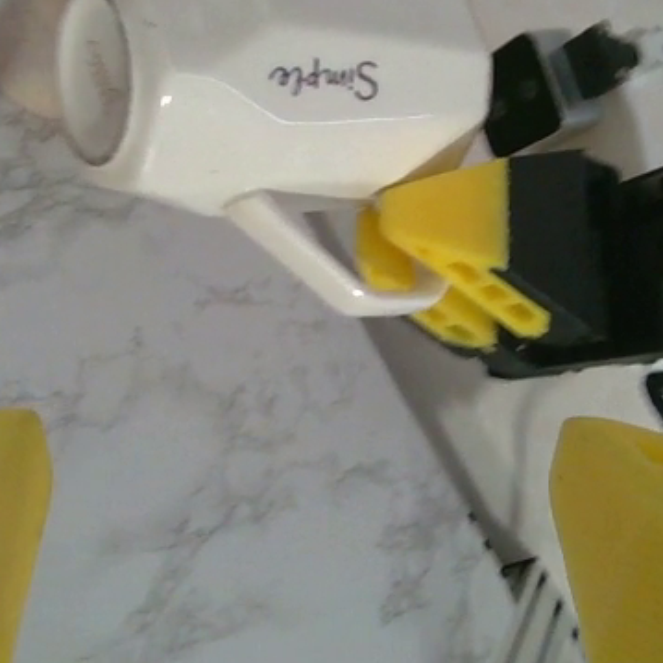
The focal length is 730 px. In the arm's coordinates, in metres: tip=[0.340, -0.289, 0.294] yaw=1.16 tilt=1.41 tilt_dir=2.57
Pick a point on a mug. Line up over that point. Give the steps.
Mug: pixel (242, 72)
Going straight down, the gripper lands: left of the picture
Gap right in the picture ≈ -0.010 m, after correcting for the viewing angle (in raw pixels, the point is right of the landing spot)
Gap up in the picture ≈ 0.099 m
Picture right, in the arm's axes = (cos(yaw), sin(yaw)) = (cos(1.16), sin(1.16)) = (0.399, 0.917)
Picture up, in the arm's axes = (-sin(yaw), cos(yaw)) = (-0.917, 0.399)
Move = gap right × picture right + gap up × picture up = -0.010 × (0.399, 0.917) + 0.099 × (-0.917, 0.399) = (-0.095, 0.030) m
New position = tip + move = (0.340, -0.289) + (-0.095, 0.030) = (0.245, -0.259) m
Length of the move = √((-0.095)² + 0.030²) = 0.100 m
Lined up before moving (within 0.02 m)? 0.100 ≥ 0.02, so no
